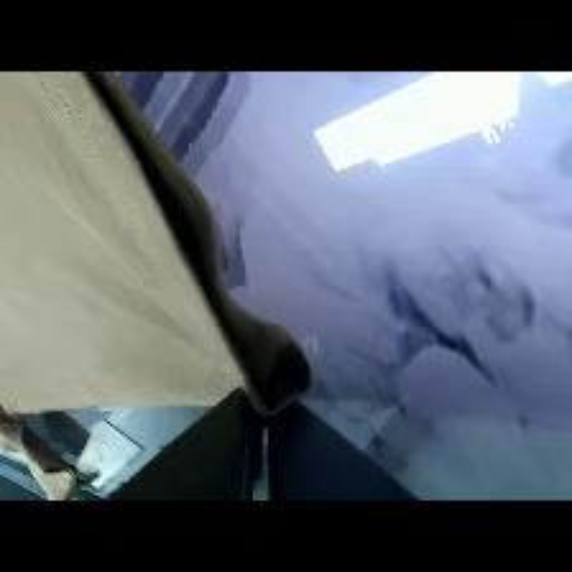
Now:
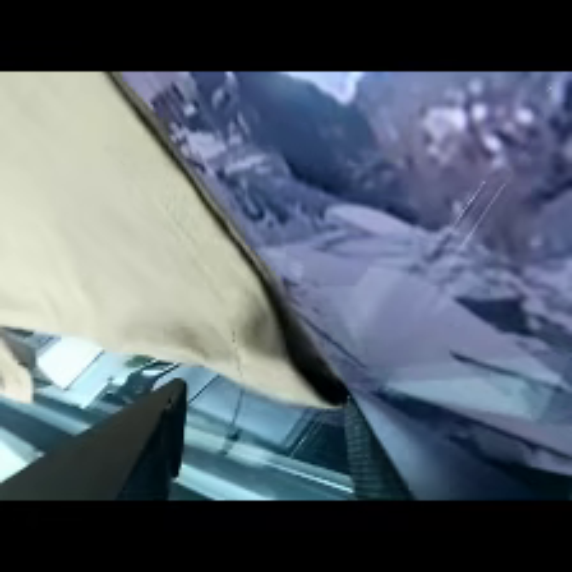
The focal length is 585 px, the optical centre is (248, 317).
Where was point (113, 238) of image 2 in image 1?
[64, 302]
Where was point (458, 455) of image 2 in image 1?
on the gripper
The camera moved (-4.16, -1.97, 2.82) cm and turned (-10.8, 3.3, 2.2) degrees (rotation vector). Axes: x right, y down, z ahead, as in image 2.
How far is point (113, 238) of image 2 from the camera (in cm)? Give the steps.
Same point in image 1: (64, 302)
Lens distortion: small
Without the rotation = (64, 302) rotated by (10.8, -3.3, -2.2) degrees = (19, 196)
Parallax in x = 19 - 113 = -94 px
Pixels from centre = 19 - 248 = -229 px
Depth = (focal length · move right - pixels from centre · move ahead) / parallax = (585 · (-4.16) - (-229) · 2.82) / (-94) = (-2433.6 - (-645.78)) / (-94) = -1787.82 / (-94) = 19.0 cm
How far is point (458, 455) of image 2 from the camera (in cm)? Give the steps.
Same point in image 1: it moves with the camera, so can't triangulate
Estimated depth ≈ 13.2 cm
